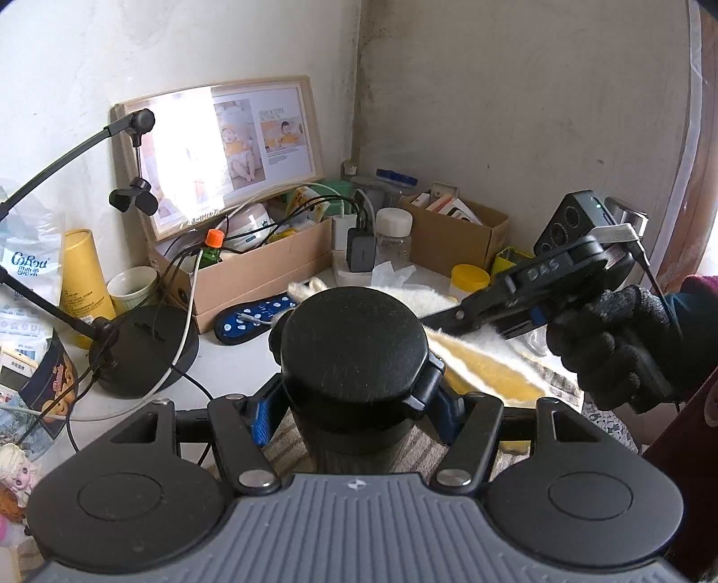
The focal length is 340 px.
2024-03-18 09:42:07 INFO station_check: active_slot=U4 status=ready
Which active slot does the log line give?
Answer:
Slot U4
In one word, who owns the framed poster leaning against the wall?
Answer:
Unknown
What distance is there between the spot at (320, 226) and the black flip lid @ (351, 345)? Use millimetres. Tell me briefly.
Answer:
The distance separating the spot at (320, 226) and the black flip lid @ (351, 345) is roughly 463 millimetres.
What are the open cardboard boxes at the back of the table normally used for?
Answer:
Storing or carrying things
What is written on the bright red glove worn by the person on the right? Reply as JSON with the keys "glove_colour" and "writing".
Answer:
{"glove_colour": "dark grey or black, not bright red", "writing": "none that can be made out"}
